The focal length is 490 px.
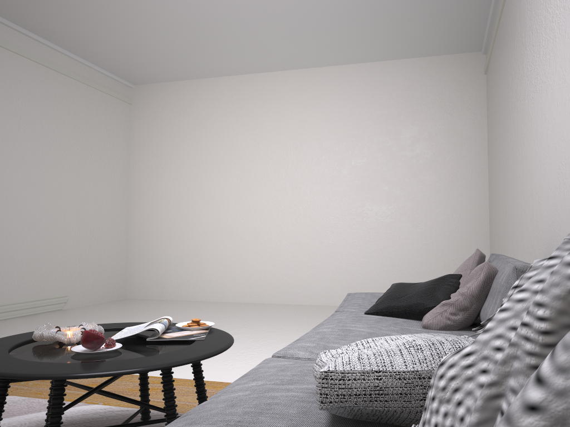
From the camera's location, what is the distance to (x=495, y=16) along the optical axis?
5068 mm

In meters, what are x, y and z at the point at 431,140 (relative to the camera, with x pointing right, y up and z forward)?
(1.60, 0.93, 6.26)

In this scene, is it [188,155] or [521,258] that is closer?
[521,258]

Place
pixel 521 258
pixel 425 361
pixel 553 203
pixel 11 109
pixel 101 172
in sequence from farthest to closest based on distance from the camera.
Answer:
pixel 101 172
pixel 11 109
pixel 521 258
pixel 553 203
pixel 425 361

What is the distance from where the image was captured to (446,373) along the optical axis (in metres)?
0.62

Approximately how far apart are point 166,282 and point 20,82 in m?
3.18

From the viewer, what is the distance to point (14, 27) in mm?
5390

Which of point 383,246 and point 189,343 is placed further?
point 383,246

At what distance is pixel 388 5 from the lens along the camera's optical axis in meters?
4.96

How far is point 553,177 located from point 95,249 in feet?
19.2

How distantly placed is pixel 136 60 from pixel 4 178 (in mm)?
2257

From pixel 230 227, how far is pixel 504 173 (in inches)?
149

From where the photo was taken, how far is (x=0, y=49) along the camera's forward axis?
527 cm

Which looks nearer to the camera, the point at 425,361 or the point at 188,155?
the point at 425,361

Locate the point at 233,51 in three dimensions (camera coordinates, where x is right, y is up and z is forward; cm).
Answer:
(-89, 203, 617)

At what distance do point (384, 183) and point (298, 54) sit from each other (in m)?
1.98

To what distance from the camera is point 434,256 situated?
6170 mm

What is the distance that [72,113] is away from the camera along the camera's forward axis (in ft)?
20.6

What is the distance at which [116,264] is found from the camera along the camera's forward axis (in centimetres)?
707

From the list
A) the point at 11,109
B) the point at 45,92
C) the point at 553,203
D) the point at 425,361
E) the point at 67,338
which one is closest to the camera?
the point at 425,361

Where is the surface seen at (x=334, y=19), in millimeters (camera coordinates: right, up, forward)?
(321, 2082, 5279)

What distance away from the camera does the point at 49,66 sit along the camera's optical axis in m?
5.89

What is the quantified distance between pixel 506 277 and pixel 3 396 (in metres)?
1.76
